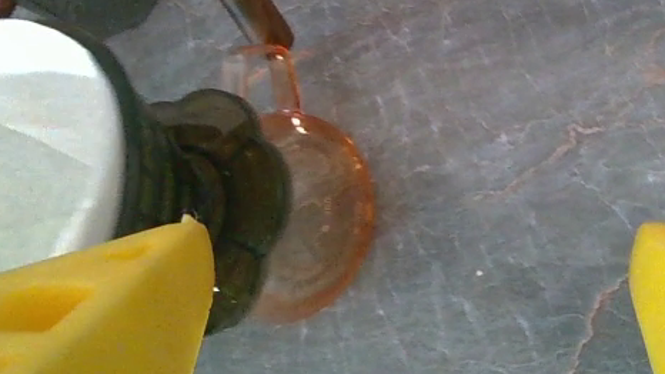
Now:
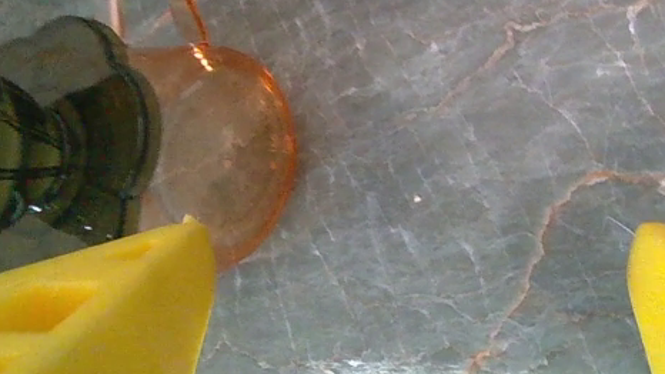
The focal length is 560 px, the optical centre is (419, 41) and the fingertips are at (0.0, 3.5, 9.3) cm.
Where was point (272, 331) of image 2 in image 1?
out of view
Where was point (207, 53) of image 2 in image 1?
[302, 121]
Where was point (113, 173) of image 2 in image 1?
[246, 230]
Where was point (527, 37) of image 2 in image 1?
[587, 139]
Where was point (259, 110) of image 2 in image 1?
[338, 176]
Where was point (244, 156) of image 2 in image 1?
[321, 216]
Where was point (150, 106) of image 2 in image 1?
[282, 173]
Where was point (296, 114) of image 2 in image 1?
[370, 183]
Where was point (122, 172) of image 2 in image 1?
[255, 230]
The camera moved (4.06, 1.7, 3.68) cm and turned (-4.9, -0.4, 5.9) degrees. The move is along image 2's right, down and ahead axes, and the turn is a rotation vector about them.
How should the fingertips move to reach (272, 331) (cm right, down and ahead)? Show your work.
Match in image 1: out of view, so can't triangulate
Depth ≈ 24.3 cm
Right of the camera ≈ -6.5 cm
Down from the camera ≈ 12.8 cm
Offset = (right, down, depth) − fingertips = (-6.5, 12.8, 24.3) − (0.0, 3.5, 9.3) = (-6.5, 9.3, 15.0) cm
Between the fingers? no
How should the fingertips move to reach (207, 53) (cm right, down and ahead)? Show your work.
Match in image 1: (302, 121)
Lens distortion: small
Without the rotation = (302, 121) rotated by (4.9, 0.4, -5.9) degrees = (313, 84)
Shift in x = 313 − 207 = 106 px
Pixels from centre = 313 − 419 = -106 px
Depth = (focal length × move right − pixels from centre × move ahead) / shift = (560 × 4.06 − (-106) × 3.68) / 106 = (2273.6 − (-390.08)) / 106 = 2663.68 / 106 = 25.1 cm
Right of the camera = (x − centre x) × depth / focal length = (207 − 419) × 25.1 / 560 = -9.5 cm
Down from the camera = (y − centre y) × depth / focal length = (53 − 41) × 25.1 / 560 = 0.5 cm
Offset = (right, down, depth) − fingertips = (-9.5, 0.5, 25.1) − (0.0, 3.5, 9.3) = (-9.5, -3.0, 15.8) cm
Between the fingers? no
